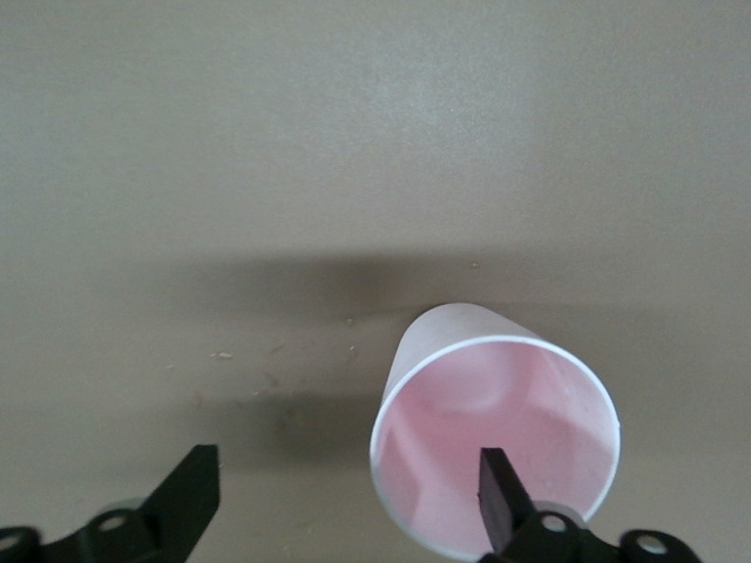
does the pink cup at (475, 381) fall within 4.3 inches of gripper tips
yep
